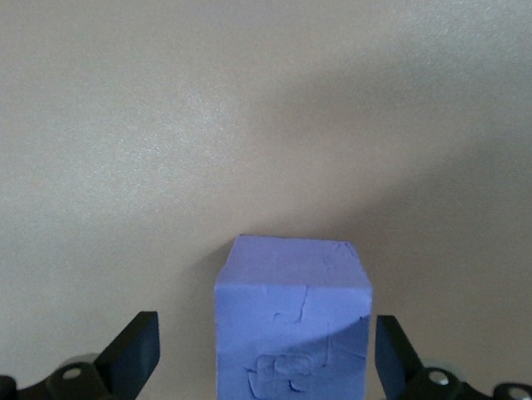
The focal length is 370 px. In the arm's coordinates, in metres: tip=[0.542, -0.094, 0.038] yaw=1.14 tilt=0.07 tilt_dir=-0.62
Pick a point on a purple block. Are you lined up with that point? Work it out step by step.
Purple block: pixel (293, 338)
Going straight down, the gripper lands at: (267, 333)
Gap right in the image: about 0.011 m
Gap up in the image: about 0.007 m
Image right, in the arm's axes = (cos(yaw), sin(yaw)) = (cos(1.14), sin(1.14)) = (0.418, 0.909)
Image up, in the arm's axes = (-sin(yaw), cos(yaw)) = (-0.909, 0.418)
Move = gap right * image right + gap up * image up = 0.011 * (0.418, 0.909) + 0.007 * (-0.909, 0.418) = (-0.002, 0.013) m
Target = tip + move = (0.542, -0.094) + (-0.002, 0.013) = (0.540, -0.081) m
Length of the move = sqrt((-0.002)^2 + 0.013^2) = 0.013 m
Lined up (within 0.02 m)? 0.013 < 0.02, so yes
